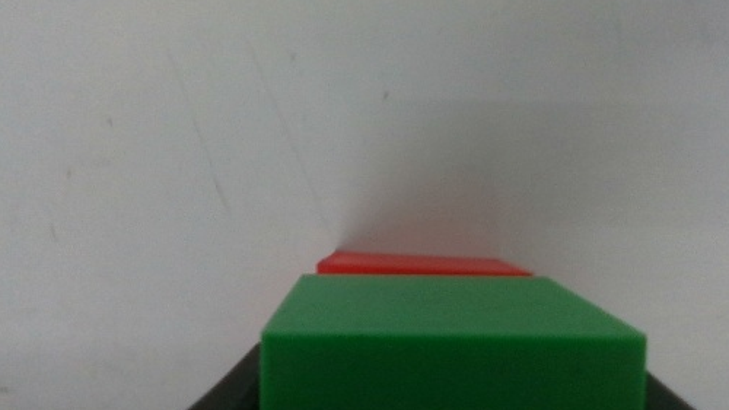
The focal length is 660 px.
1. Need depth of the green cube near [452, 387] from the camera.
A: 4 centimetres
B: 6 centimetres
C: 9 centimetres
C
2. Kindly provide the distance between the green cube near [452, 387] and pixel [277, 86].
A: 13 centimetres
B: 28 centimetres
A
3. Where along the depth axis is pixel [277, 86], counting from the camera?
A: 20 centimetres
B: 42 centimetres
A
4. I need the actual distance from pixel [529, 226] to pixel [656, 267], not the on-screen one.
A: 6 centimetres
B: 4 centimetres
B
